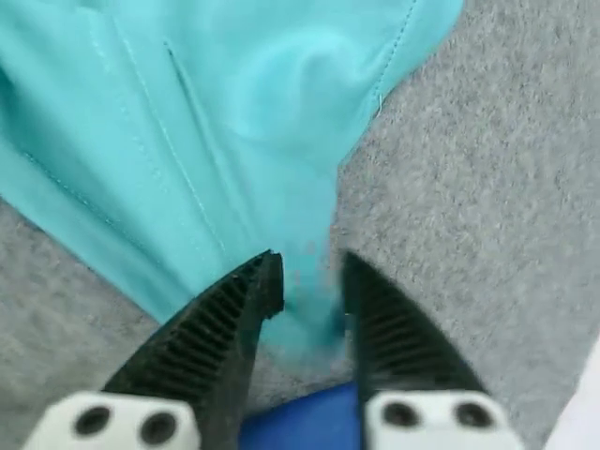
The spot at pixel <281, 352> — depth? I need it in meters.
0.216 m
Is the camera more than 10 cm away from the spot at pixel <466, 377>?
nope
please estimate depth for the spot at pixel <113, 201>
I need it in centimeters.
15.4 cm
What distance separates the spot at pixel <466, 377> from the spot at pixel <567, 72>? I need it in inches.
12.6 in
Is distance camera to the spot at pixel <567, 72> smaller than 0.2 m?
nope
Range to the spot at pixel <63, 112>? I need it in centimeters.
14.1 cm
